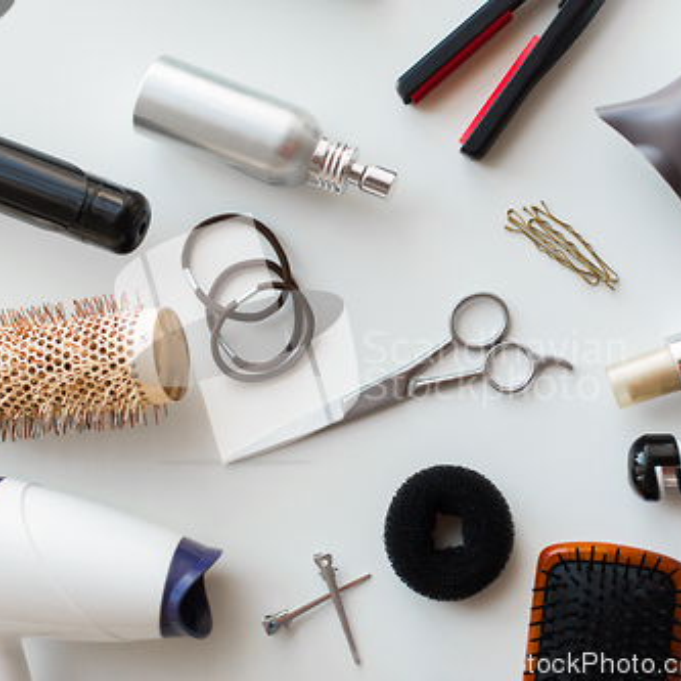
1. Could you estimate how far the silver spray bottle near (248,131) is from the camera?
464 millimetres.
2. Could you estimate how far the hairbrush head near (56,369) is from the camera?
451 millimetres.
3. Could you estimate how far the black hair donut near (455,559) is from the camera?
466 millimetres.
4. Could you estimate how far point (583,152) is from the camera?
490 millimetres.
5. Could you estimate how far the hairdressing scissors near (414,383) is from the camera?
487 millimetres.
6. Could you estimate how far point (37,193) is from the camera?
455 millimetres.
